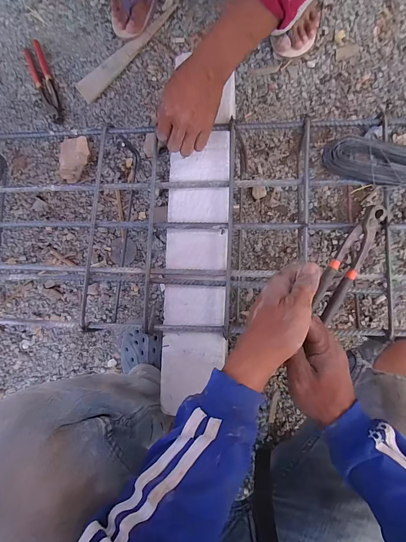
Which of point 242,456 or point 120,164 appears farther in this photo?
point 120,164

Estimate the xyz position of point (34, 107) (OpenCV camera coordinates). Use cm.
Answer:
(-42.3, -40.8, 77.6)

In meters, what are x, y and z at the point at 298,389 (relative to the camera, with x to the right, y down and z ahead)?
(0.097, 0.120, 0.314)

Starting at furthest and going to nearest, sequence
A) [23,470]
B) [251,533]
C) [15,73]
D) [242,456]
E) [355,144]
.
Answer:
[15,73]
[355,144]
[251,533]
[242,456]
[23,470]

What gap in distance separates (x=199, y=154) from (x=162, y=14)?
49.4cm

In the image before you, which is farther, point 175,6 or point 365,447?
point 175,6

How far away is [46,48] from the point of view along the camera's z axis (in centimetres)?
78.2

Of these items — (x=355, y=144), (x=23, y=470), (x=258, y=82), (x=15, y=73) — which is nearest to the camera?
(x=23, y=470)

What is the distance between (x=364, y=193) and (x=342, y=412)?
0.53m

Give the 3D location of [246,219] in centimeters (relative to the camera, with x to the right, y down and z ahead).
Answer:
(9.9, -11.6, 70.3)

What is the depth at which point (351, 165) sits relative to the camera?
0.44 meters

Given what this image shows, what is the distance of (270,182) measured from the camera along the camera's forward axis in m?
0.48

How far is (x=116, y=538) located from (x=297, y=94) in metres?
0.81

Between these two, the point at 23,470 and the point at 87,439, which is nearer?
the point at 23,470

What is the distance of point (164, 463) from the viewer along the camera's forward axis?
0.27 metres

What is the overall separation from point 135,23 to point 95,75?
0.484 feet

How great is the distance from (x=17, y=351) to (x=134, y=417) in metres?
0.48

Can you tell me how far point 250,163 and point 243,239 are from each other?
0.569ft

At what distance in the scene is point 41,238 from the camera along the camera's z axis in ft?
2.47

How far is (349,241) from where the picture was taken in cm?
45.4

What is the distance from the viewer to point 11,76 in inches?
31.18

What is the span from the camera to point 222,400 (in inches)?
10.77

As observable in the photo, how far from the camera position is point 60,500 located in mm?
256
